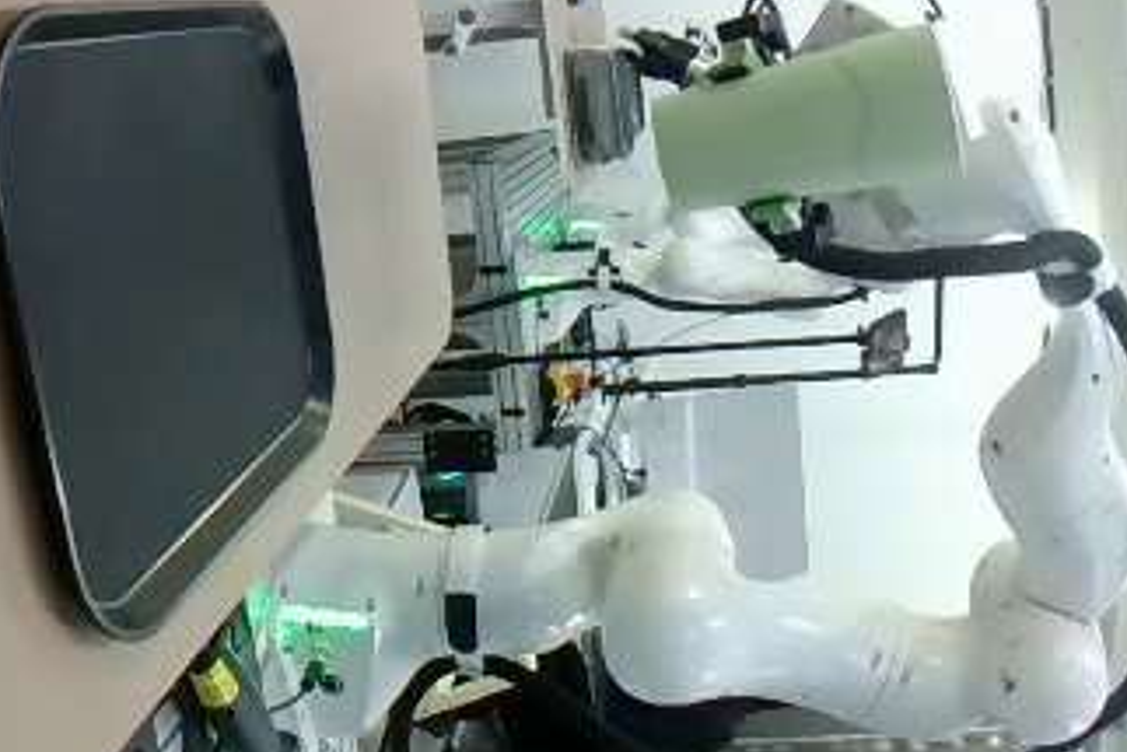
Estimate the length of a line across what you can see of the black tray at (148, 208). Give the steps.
Real span ≈ 26.2 cm
Edge pixels: (119, 8), (202, 568)
Span in the image = sqrt((202 - 119)^2 + (568 - 8)^2) = 566 px
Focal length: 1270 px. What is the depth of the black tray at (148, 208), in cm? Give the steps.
Distance = focal length * real span / span in the image = 1270 * 26.2 / 566 = 58.8 cm
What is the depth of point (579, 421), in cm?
278.2
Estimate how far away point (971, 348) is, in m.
3.372
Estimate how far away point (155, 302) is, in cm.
57.7
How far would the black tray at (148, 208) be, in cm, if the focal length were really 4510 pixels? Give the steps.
Distance = focal length * real span / span in the image = 4510 * 26.2 / 566 = 208.8 cm
